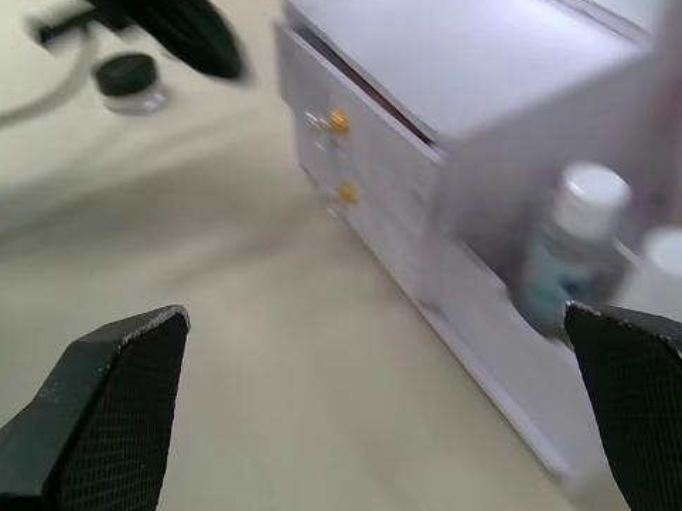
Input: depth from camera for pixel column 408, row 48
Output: 27.6 centimetres from the camera.
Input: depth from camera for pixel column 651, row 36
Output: 25.4 centimetres from the camera.
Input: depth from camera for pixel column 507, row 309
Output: 24.2 centimetres from the camera.
